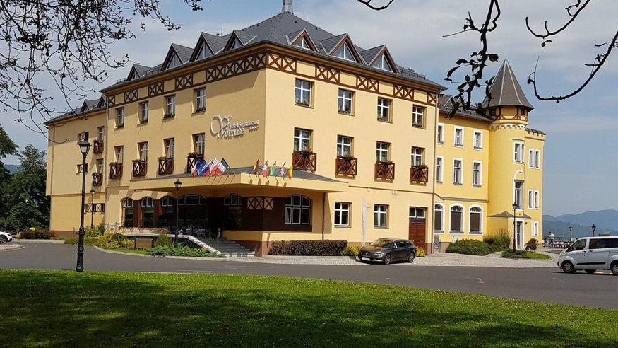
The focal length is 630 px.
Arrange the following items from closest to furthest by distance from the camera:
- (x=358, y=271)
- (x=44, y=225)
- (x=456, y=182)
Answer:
1. (x=358, y=271)
2. (x=456, y=182)
3. (x=44, y=225)

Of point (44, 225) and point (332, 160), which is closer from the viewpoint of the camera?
point (332, 160)

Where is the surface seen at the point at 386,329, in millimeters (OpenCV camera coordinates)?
(1095, 2198, 8955)

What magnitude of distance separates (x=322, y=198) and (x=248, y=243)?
5.25m

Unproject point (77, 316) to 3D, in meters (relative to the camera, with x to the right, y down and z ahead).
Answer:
(-3.51, 2.15, 9.48)

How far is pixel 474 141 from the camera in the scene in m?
50.6

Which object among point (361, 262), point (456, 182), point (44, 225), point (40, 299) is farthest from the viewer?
point (44, 225)

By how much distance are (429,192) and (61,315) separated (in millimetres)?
35881

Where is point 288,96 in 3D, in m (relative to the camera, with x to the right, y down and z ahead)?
(-1.16, -4.36, 35.83)

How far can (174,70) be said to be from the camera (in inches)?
1616

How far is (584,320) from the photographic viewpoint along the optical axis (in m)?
10.9

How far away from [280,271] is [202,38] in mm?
20716

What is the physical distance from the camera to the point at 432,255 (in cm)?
4153

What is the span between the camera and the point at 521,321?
33.7 feet

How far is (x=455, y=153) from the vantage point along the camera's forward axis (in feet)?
161

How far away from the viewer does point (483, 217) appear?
50587 millimetres

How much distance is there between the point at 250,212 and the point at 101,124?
2027cm

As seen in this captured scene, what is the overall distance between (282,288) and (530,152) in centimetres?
4379

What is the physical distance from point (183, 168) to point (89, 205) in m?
13.8

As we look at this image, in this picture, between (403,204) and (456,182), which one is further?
(456,182)

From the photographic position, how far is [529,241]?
50625 mm

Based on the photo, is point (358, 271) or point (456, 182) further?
point (456, 182)

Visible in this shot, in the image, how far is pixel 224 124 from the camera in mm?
37581
